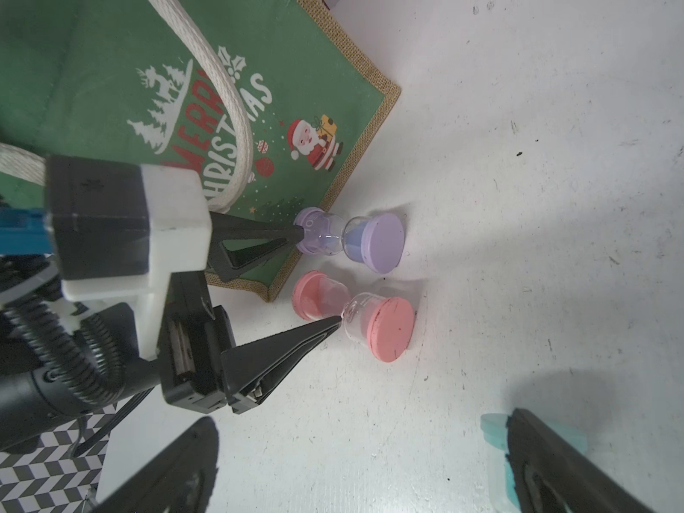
> Depth of the spot at pixel (98, 175) from the viewer?
approximately 9.7 cm
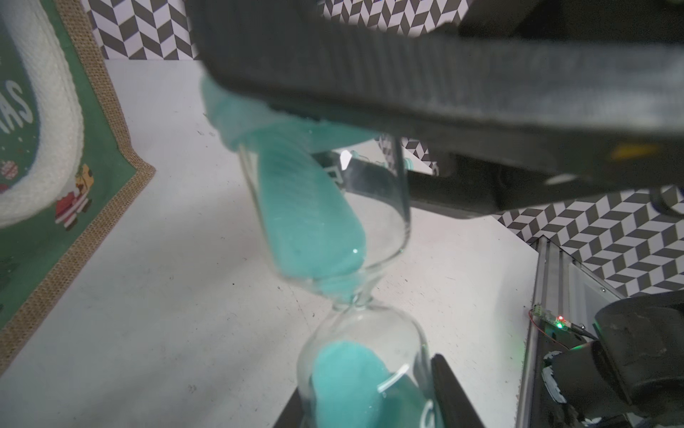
> Depth of the spot at pixel (197, 314) from the viewer?
approximately 21.0 cm
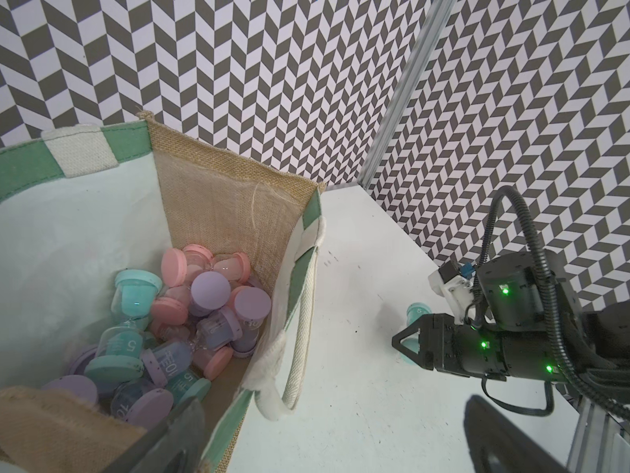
> Depth of the spot at pixel (595, 280) from the viewer?
approximately 49.5 cm
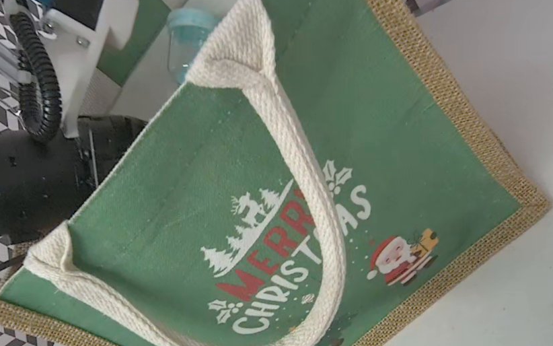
> Depth of the spot at pixel (327, 250) from the viewer?
approximately 22.5 cm
